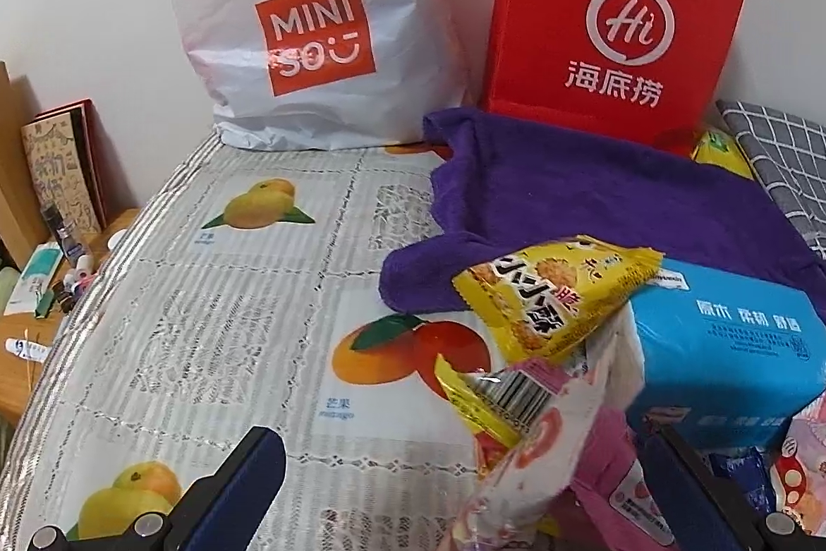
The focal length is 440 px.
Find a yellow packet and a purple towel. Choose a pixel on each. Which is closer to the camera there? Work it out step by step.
Yellow packet: at (541, 297), depth ≈ 18.5 cm
Purple towel: at (517, 185), depth ≈ 35.1 cm
Comparison: 18.5 < 35.1
Closer: yellow packet
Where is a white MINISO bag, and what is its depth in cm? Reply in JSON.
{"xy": [314, 20], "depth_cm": 27.3}
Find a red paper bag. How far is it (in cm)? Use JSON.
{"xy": [615, 13], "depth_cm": 29.6}
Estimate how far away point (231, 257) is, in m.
0.26
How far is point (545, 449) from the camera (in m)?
0.11
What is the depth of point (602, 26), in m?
0.31
